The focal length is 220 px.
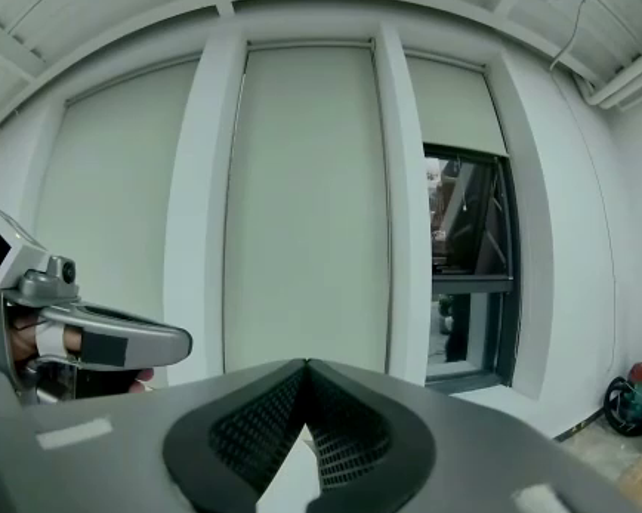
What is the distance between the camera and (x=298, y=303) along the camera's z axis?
3.355ft

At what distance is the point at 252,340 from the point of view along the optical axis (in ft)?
3.338

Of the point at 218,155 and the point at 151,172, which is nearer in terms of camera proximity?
the point at 218,155

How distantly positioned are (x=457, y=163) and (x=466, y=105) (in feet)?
1.300

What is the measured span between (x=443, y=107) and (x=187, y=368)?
1.961 m

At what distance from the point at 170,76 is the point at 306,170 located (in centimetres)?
123.7

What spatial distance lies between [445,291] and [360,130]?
0.977 m

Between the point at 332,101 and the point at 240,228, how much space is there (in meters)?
0.860

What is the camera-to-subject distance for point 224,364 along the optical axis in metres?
1.010

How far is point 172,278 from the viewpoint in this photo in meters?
0.846

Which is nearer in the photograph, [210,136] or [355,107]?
[210,136]

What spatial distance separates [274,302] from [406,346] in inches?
24.07

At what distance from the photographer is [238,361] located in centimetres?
101.3

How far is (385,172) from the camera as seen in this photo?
41.81 inches

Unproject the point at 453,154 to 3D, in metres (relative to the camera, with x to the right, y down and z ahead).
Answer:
(0.800, -0.612, 1.171)

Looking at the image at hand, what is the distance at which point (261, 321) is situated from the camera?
102.2 centimetres

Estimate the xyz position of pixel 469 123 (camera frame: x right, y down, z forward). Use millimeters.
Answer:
(922, -817, 1117)

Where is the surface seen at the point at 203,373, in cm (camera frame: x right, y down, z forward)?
(-50.6, 50.9, 82.9)

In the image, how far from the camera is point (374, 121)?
1083 millimetres

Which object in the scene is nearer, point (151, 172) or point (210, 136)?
point (210, 136)

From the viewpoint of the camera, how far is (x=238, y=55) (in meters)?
1.001
